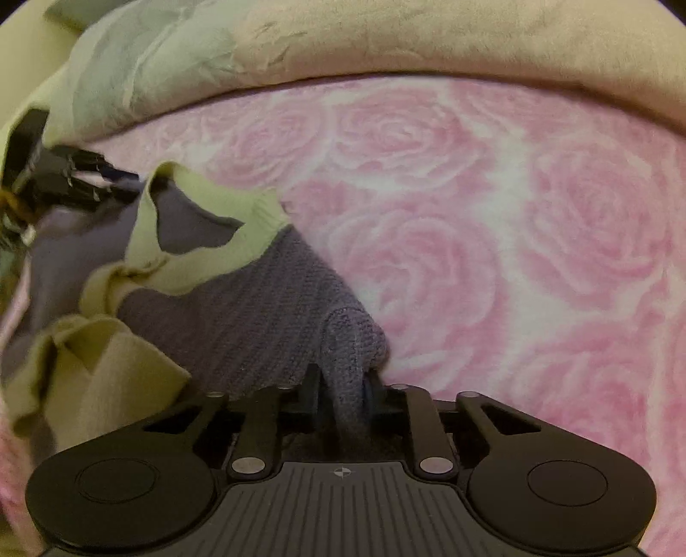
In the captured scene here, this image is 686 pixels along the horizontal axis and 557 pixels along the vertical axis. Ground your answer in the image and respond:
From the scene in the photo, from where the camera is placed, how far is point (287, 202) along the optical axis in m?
0.195

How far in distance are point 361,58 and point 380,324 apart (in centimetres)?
25.4

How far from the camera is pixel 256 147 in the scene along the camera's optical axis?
23.3 cm

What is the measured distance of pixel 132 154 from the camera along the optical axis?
12.45 inches

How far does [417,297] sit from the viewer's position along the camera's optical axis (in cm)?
14.6

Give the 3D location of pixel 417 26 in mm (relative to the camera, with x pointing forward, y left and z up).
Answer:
(198, -62, 231)

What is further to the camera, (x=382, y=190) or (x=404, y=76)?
(x=404, y=76)

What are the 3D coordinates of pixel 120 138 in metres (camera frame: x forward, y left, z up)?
(0.373, 0.364, 0.251)

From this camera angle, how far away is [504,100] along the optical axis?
19.1 cm

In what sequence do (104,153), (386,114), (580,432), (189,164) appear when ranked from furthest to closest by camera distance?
(104,153)
(189,164)
(386,114)
(580,432)

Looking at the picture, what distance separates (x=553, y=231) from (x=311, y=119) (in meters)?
0.197

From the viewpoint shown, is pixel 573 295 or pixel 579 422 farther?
pixel 573 295

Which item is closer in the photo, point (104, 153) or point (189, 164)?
point (189, 164)

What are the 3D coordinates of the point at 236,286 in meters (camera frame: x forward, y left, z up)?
(0.157, 0.056, 0.004)

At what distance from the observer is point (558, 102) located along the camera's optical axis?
180mm

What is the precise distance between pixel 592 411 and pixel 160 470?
0.155 metres

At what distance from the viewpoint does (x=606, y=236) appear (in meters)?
0.131

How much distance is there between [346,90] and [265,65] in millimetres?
110

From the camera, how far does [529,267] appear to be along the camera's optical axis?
5.40 inches

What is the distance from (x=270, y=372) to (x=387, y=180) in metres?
0.128

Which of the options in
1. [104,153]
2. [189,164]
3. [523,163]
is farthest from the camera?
[104,153]

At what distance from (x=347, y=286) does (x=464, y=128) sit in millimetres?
140

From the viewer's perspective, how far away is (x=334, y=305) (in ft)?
0.446
